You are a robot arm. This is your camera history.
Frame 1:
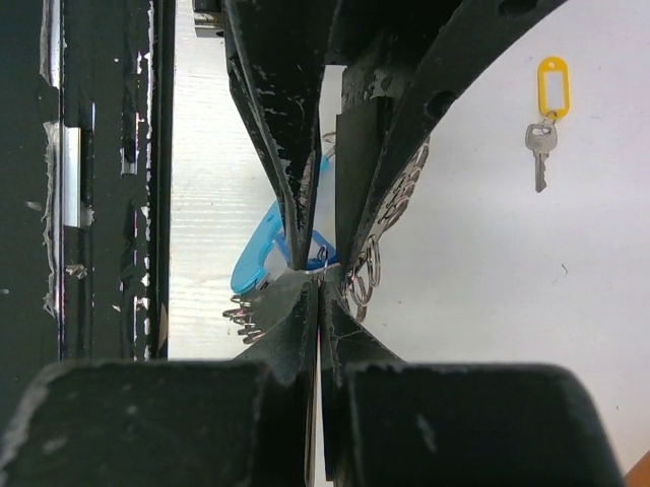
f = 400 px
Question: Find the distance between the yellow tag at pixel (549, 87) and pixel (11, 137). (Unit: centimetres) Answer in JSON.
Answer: {"value_cm": 39.2}

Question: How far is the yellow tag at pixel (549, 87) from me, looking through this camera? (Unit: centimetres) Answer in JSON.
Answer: {"value_cm": 30.5}

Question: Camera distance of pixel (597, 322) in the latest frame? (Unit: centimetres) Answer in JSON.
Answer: {"value_cm": 31.9}

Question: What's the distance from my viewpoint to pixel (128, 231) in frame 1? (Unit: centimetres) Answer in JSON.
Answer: {"value_cm": 28.1}

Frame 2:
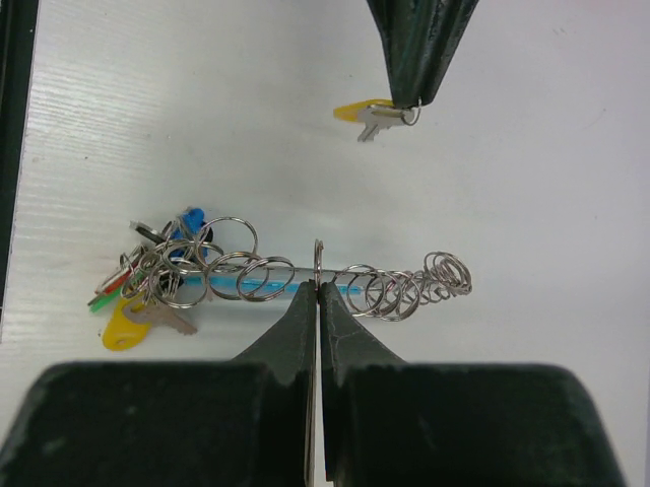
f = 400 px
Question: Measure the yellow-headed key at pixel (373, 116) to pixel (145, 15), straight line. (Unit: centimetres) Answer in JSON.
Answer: {"value_cm": 15.6}

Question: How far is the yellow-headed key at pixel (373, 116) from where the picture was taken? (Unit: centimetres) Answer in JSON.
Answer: {"value_cm": 17.3}

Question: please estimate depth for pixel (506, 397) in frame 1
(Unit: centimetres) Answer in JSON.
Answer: {"value_cm": 3.2}

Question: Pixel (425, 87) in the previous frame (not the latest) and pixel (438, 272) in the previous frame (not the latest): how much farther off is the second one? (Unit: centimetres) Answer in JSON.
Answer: {"value_cm": 20.8}

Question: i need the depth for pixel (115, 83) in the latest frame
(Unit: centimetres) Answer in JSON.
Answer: {"value_cm": 22.0}

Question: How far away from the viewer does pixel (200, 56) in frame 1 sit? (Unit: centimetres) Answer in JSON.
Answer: {"value_cm": 28.1}

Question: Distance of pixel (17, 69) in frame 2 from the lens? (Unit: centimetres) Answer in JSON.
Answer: {"value_cm": 19.8}

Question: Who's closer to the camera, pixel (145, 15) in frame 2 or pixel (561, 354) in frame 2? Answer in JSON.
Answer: {"value": "pixel (145, 15) in frame 2"}

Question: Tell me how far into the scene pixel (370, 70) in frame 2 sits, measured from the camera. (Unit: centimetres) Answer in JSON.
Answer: {"value_cm": 30.3}

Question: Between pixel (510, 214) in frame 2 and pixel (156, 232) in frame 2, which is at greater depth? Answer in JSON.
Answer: {"value": "pixel (510, 214) in frame 2"}

